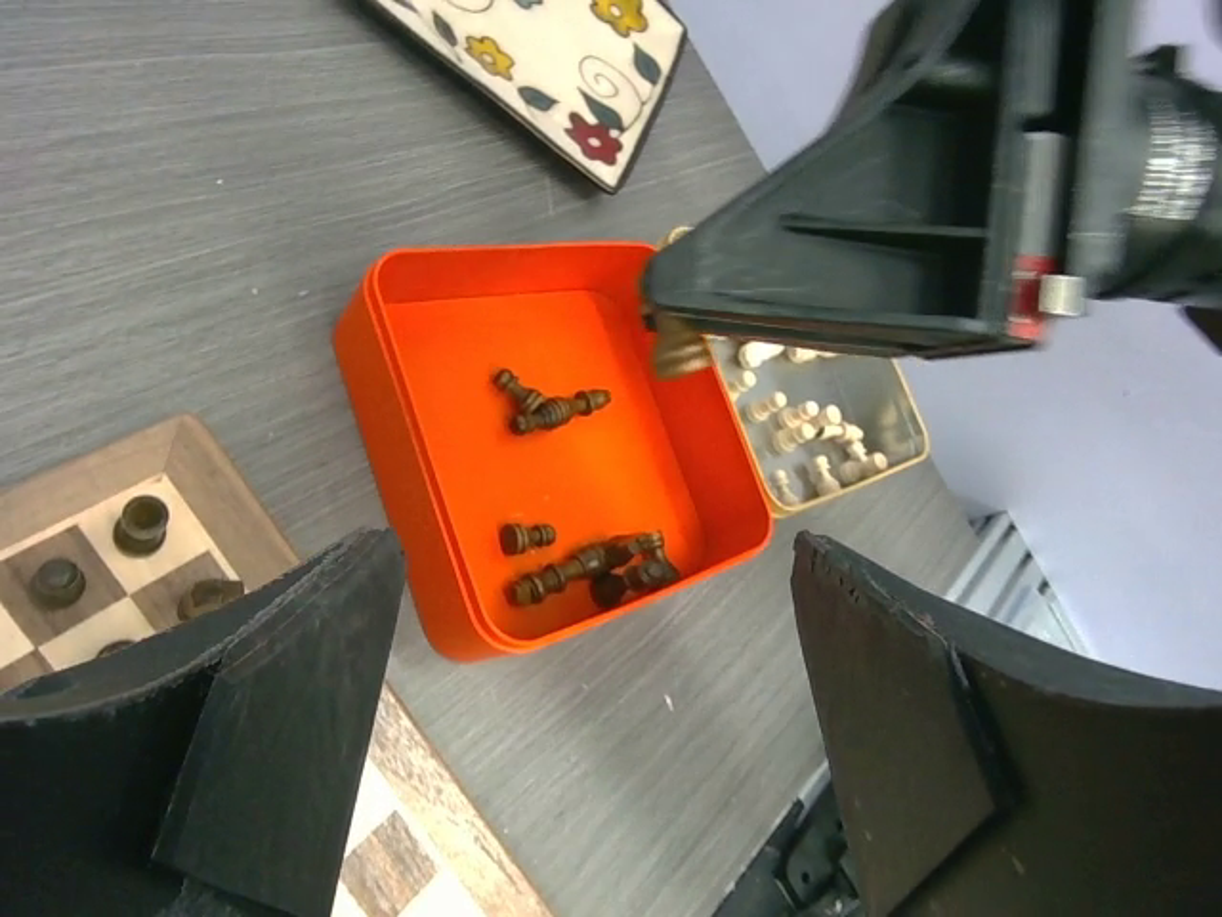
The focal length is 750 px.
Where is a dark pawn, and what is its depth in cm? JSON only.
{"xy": [58, 583], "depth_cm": 23.8}
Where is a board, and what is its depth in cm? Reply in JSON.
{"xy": [422, 854], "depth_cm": 28.8}
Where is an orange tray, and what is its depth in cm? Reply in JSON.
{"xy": [434, 319], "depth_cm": 39.3}
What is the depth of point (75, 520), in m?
0.258
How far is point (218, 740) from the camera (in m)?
0.080
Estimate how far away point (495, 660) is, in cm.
35.6
